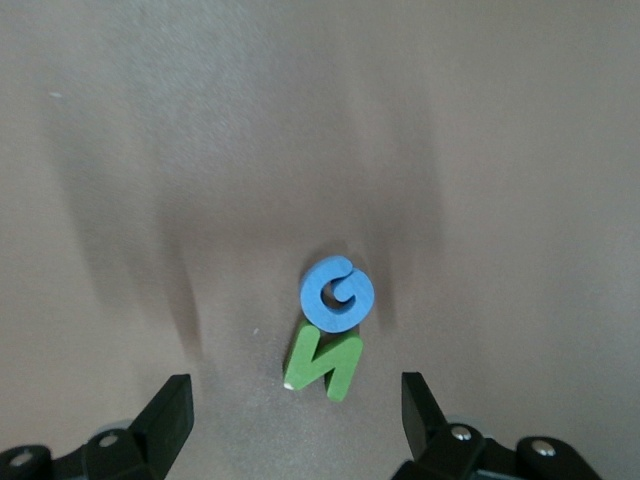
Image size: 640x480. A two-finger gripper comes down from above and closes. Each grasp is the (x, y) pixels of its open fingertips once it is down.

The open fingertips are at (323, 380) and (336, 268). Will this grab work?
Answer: No

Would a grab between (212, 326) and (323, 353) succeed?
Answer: No

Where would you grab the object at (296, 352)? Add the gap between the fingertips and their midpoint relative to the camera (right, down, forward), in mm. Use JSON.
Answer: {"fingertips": [[270, 317], [385, 333]], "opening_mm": 53, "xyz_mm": [3, 38, 173]}

